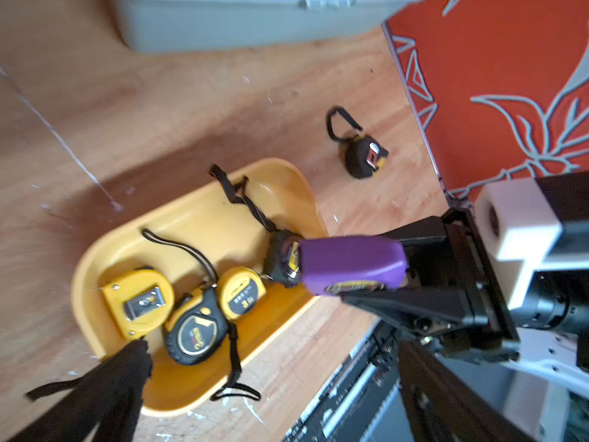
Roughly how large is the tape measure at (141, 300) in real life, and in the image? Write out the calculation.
Physical size ≈ 5.6 cm
Opposite edges: (128, 273), (155, 327)
Size in pixels = √((155 - 128)² + (327 - 273)²) = 60 px
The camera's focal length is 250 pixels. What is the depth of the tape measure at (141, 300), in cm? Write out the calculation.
Depth = focal length × physical size / size in pixels = 250 × 5.6 / 60 = 23.3 cm
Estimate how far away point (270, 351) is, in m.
0.342
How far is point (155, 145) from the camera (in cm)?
28.3
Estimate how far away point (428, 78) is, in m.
0.539
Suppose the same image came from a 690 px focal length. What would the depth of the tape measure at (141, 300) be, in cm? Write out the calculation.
Depth = focal length × physical size / size in pixels = 690 × 5.6 / 60 = 64.4 cm
